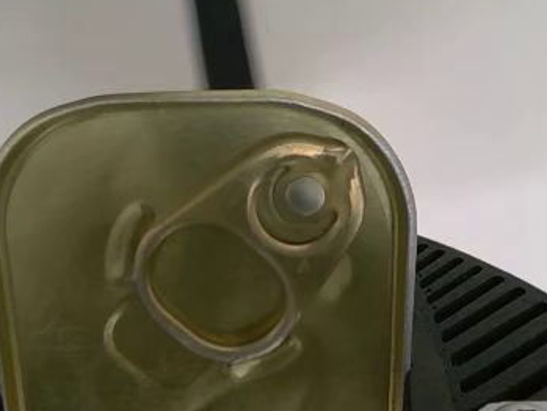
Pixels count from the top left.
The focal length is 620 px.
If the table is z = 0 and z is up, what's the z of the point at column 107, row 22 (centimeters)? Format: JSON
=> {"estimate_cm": 0.0}
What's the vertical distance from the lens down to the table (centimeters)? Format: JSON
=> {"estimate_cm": 21.9}
